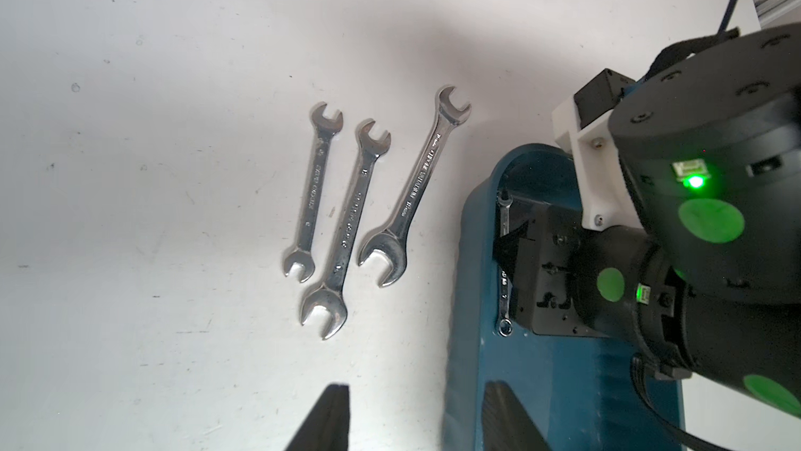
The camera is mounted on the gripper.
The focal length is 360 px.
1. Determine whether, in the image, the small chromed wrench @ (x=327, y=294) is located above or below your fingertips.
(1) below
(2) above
(2)
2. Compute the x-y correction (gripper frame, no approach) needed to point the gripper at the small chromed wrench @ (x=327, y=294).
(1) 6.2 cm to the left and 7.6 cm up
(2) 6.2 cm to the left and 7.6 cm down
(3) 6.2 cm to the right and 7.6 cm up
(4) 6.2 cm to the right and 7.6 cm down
(2)
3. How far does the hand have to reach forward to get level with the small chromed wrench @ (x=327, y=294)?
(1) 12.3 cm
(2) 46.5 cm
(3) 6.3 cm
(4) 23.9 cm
(1)
